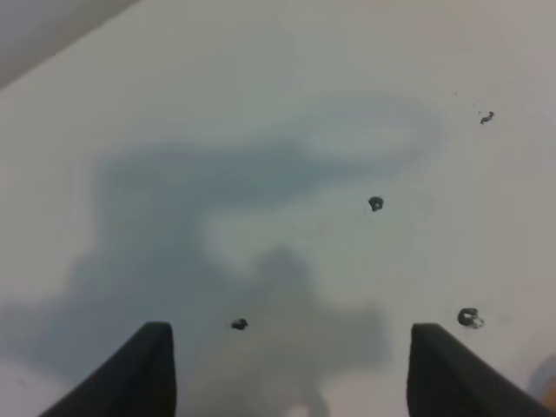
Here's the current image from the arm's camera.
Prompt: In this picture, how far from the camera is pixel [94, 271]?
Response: 10.9 inches

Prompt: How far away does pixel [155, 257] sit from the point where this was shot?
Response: 10.9 inches

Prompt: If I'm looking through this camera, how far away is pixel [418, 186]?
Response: 10.8 inches

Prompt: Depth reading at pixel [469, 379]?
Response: 3.7 inches

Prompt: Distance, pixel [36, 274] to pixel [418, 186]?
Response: 8.1 inches

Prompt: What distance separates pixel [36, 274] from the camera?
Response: 11.0 inches

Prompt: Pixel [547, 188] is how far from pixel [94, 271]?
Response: 9.2 inches

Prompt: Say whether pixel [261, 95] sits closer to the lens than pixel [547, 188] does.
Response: No

